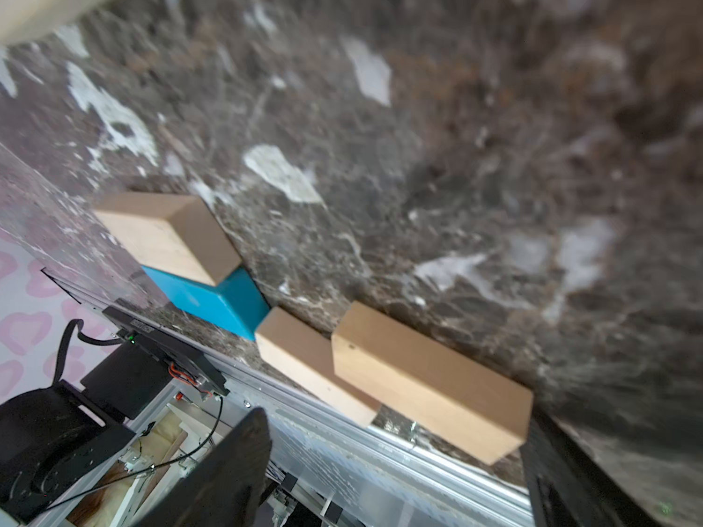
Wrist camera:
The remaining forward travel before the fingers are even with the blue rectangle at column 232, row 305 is 4 cm.
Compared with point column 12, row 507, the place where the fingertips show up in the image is higher.
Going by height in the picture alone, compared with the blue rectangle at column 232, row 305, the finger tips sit lower.
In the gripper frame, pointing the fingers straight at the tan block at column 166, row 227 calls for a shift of 7 cm to the left and 5 cm up.
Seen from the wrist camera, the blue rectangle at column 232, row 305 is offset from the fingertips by 6 cm to the left.
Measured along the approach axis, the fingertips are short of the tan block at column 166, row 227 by 3 cm.
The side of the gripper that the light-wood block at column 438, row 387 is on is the right.
